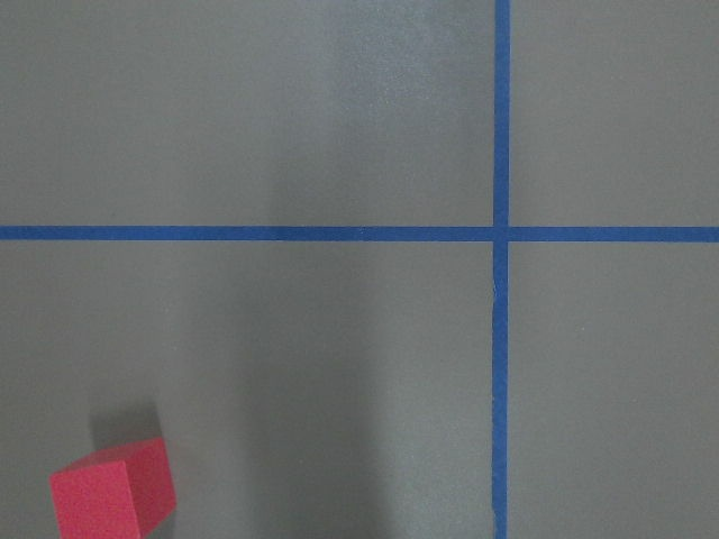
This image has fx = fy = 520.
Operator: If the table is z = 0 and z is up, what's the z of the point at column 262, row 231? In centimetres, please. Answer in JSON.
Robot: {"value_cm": 0.0}
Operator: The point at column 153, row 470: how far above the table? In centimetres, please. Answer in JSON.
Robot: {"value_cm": 2.1}
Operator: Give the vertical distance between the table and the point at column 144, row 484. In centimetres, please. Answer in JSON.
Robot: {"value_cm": 3.5}
